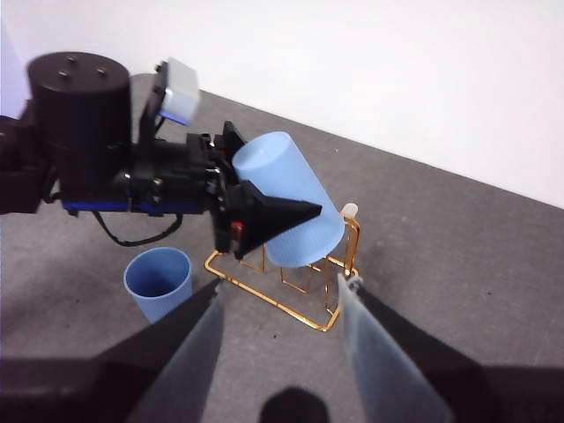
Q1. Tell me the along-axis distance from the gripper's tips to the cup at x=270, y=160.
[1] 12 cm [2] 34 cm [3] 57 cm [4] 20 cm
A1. [4]

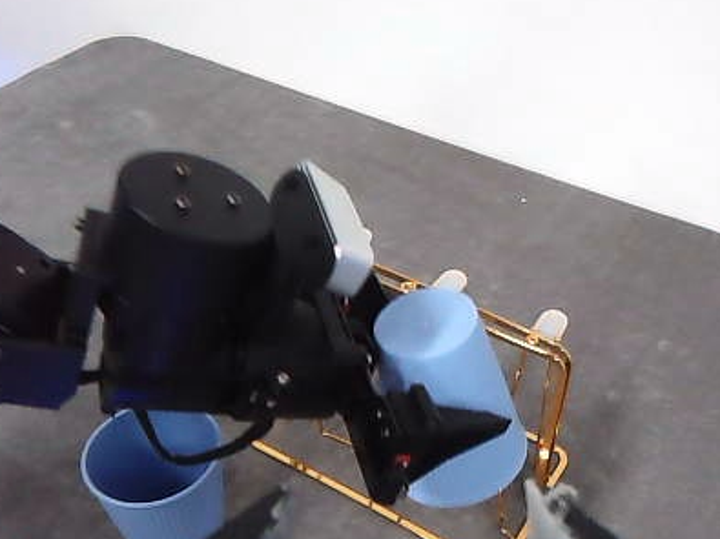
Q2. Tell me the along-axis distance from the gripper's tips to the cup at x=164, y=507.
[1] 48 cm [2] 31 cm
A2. [2]

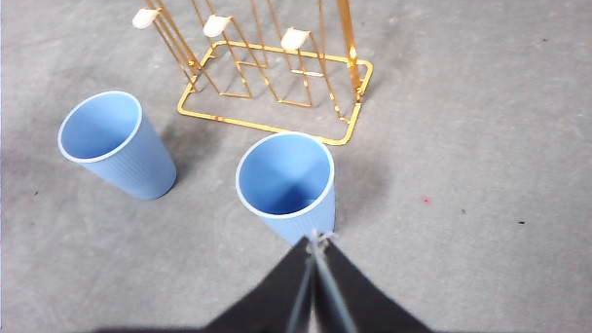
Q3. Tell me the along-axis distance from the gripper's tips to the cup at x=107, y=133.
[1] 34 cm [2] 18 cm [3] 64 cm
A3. [1]

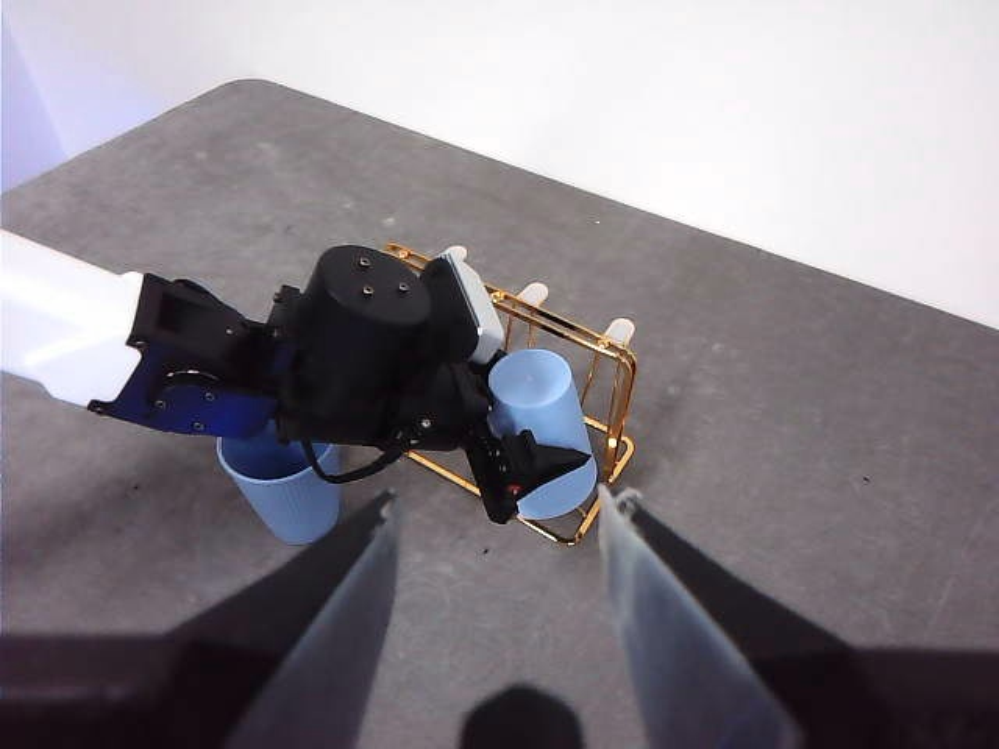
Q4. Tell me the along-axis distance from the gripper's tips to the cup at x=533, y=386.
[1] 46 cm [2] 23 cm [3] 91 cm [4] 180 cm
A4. [2]

